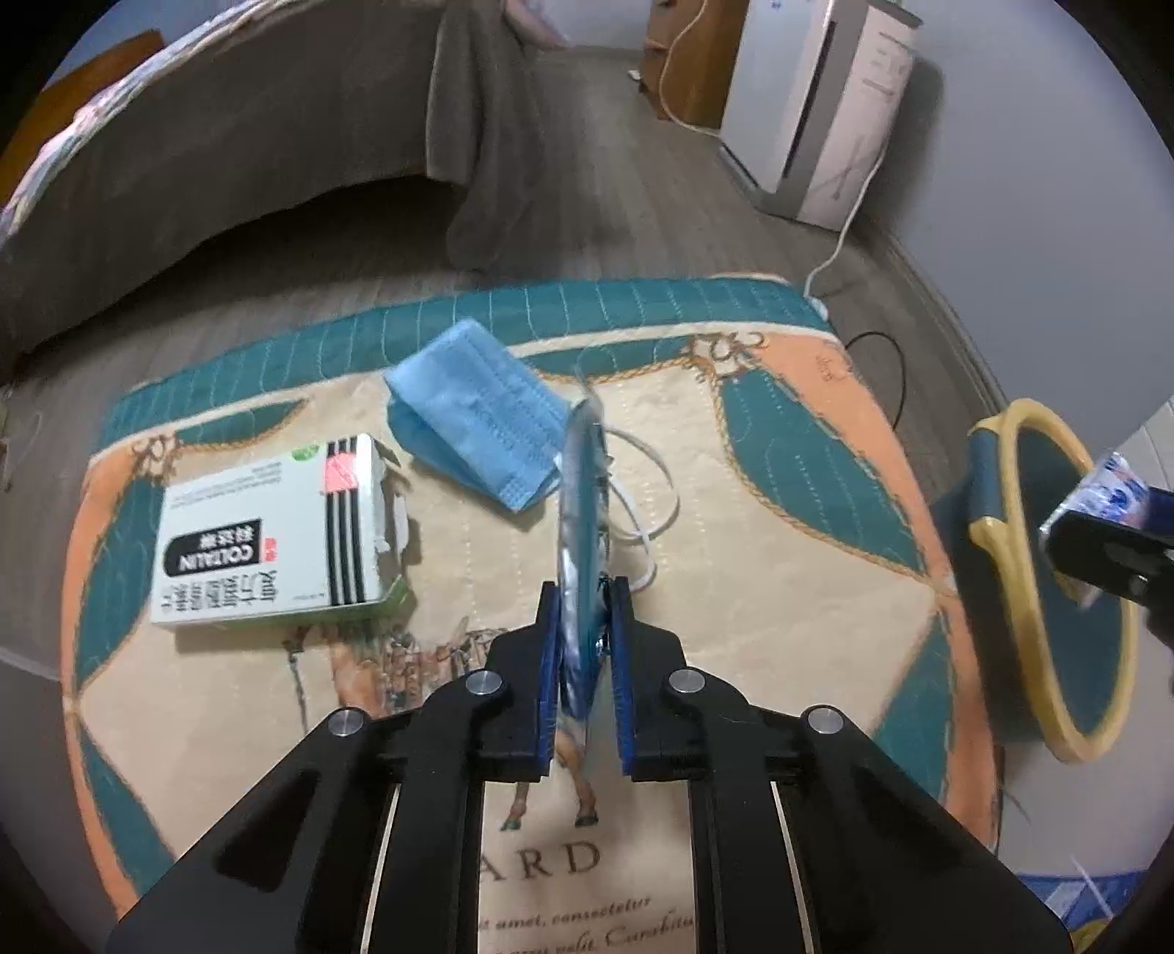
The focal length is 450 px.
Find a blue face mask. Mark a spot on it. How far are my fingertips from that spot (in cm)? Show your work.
Where the fingertips would meet: at (587, 601), depth: about 13.1 cm
Blue face mask: at (470, 412), depth: about 17.0 cm
Ahead = object depth - fingertip depth = 17.0 - 13.1 = 3.9 cm
Right of the fingertips: about -4.5 cm
Down from the fingertips: about -6.3 cm
Total distance = sqrt(ahead^2 + right^2 + down^2) = sqrt(3.9^2 + (-4.5)^2 + (-6.3)^2) = 8.7 cm
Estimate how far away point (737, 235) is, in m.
0.726
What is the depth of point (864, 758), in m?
0.053
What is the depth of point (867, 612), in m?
0.164
